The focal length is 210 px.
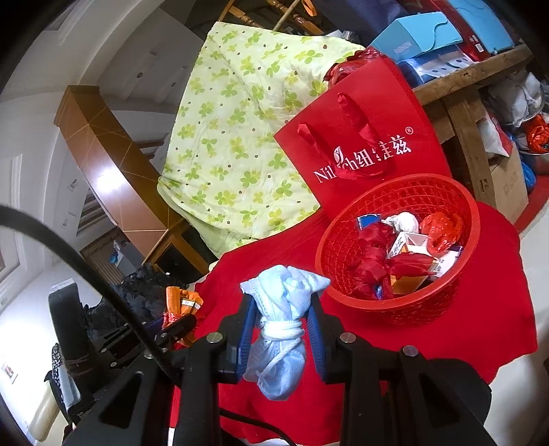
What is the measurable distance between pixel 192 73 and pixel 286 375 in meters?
1.61

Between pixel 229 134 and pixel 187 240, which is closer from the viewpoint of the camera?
pixel 229 134

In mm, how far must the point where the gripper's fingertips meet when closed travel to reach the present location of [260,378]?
51

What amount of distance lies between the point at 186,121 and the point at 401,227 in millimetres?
1401

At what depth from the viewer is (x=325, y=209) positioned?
56.8 cm

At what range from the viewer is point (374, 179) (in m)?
0.39

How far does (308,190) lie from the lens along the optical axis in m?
1.07

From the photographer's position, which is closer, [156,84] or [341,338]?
[341,338]

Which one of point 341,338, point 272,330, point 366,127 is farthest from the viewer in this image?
point 366,127

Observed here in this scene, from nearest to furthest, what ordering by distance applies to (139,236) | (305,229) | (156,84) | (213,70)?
(305,229) < (213,70) < (139,236) < (156,84)

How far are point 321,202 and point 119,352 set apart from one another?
1.789ft

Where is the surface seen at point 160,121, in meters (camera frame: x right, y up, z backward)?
(-2.115, 2.147, -2.893)

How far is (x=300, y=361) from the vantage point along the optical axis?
98 millimetres

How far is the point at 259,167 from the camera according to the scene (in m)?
1.18

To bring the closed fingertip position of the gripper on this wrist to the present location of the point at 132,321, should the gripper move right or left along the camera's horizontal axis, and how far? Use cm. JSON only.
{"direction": "left", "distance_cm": 4.6}

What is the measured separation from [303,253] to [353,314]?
1.134ft

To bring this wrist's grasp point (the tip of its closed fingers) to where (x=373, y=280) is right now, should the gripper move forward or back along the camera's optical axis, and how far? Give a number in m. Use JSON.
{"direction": "forward", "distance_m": 0.115}

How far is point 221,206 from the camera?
4.151 ft

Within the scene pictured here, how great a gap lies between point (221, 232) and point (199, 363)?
1364 millimetres

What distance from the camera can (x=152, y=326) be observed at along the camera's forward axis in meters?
0.20

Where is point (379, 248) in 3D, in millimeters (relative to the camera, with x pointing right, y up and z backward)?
(135, -9, -258)

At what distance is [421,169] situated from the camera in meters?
0.30

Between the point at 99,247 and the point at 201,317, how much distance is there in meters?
4.70

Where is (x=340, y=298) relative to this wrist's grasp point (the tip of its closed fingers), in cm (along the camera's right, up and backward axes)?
(6.9, -2.7, -9.3)

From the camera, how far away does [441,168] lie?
0.27 meters

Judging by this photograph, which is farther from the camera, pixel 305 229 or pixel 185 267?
pixel 185 267

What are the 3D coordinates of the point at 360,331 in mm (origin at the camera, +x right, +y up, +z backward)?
(134, -148, -305)
